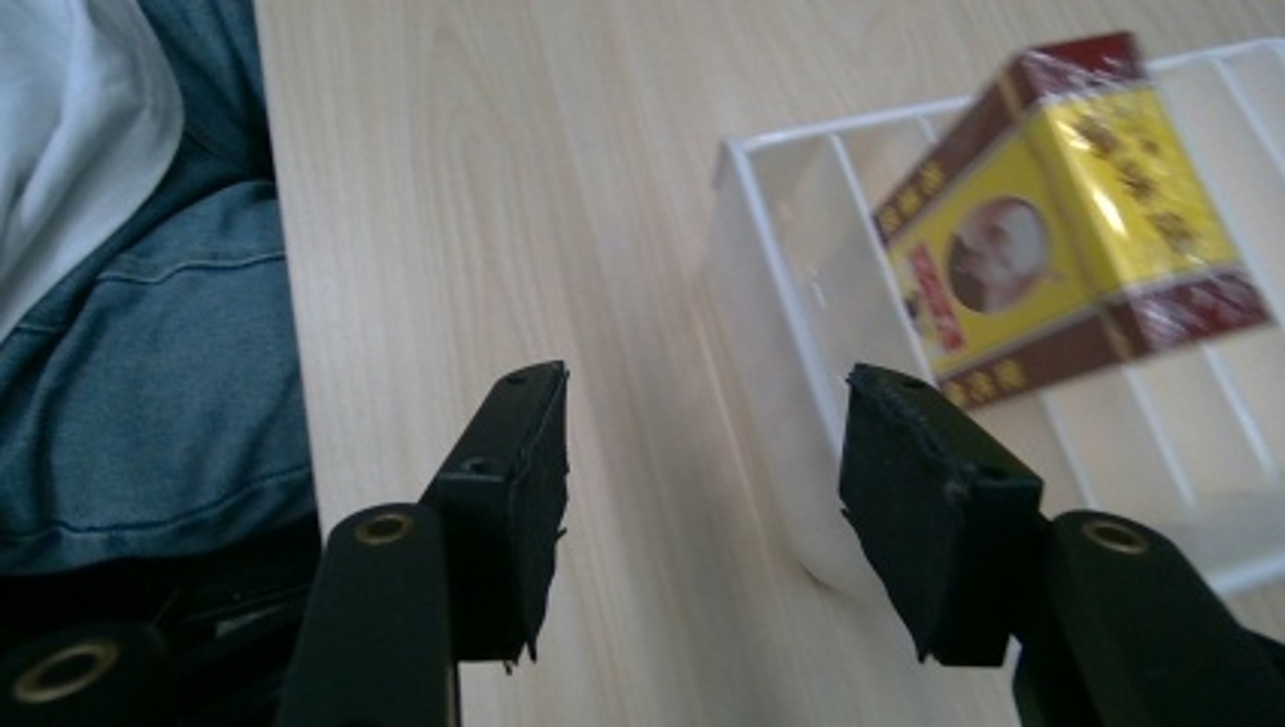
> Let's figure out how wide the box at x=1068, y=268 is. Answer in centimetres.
7.0
